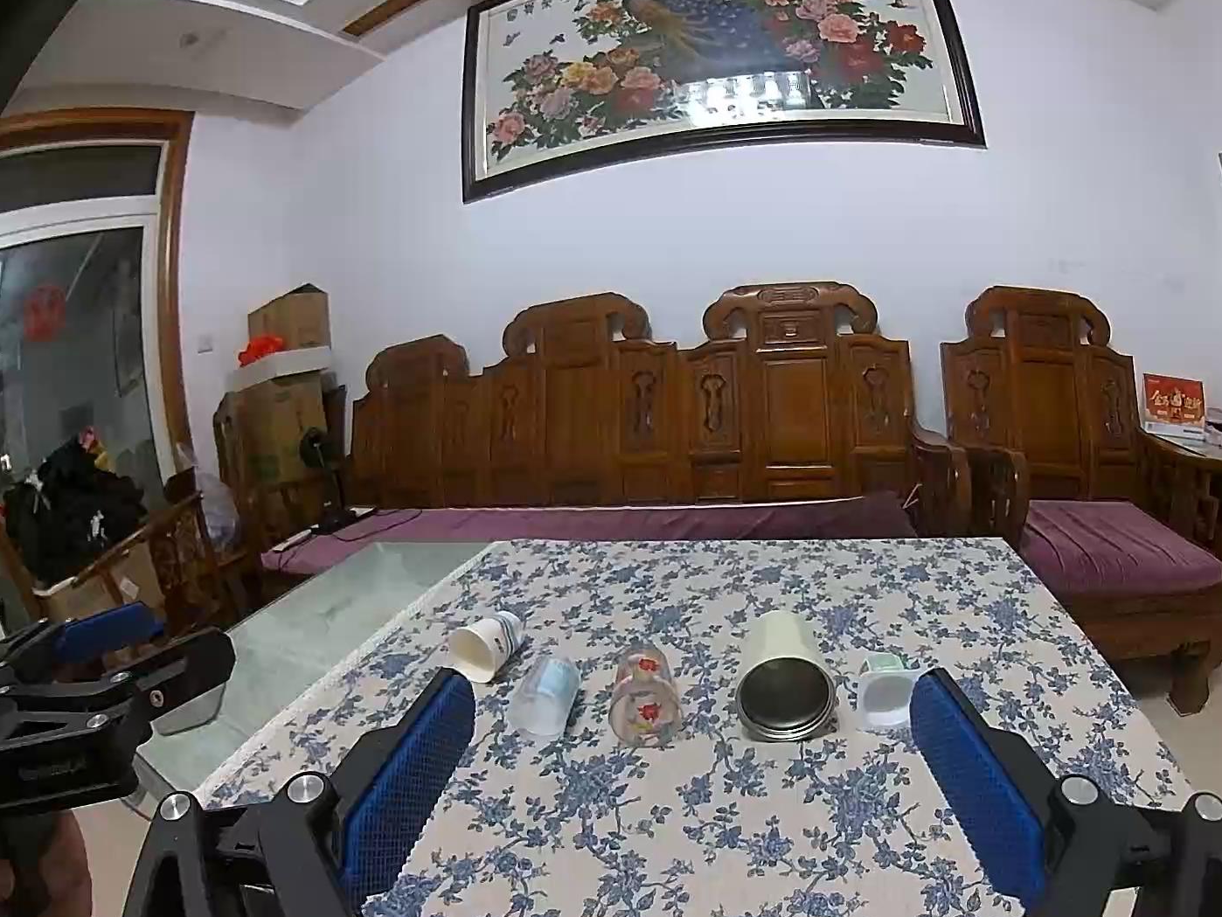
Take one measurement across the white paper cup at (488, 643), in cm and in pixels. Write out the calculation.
Physical size ≈ 6.1 cm
Edge pixels: (476, 621), (501, 668)
Size in the image = √((501 - 476)² + (668 - 621)²) = 53 px
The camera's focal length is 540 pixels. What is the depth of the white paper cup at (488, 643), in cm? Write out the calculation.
Distance = focal length · physical size / size in the image = 540 · 6.1 / 53 = 62.2 cm
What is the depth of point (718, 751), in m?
0.460
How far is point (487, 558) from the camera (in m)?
0.968
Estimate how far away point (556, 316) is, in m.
1.664
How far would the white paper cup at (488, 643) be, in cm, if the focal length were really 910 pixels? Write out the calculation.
Distance = focal length · physical size / size in the image = 910 · 6.1 / 53 = 104.7 cm
